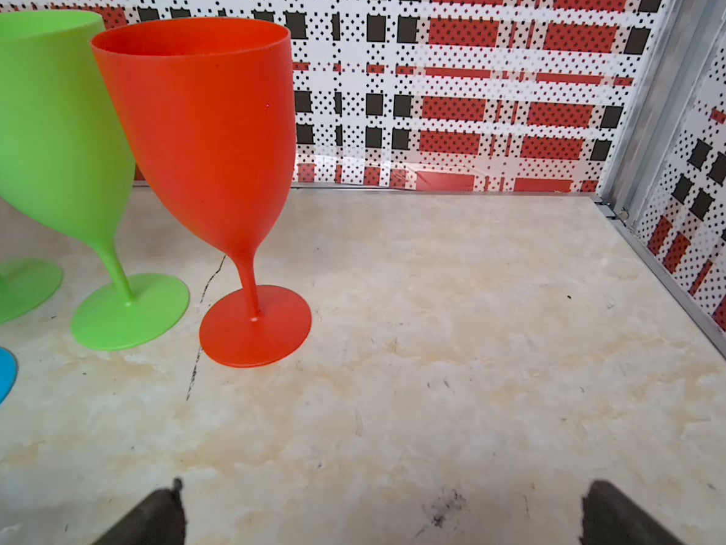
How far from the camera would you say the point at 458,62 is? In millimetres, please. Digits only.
430
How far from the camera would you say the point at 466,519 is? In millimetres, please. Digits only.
191
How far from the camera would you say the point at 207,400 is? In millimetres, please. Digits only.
243
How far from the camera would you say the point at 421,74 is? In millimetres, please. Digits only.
439
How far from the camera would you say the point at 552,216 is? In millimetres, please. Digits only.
412
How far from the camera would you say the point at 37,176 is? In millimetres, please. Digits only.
205
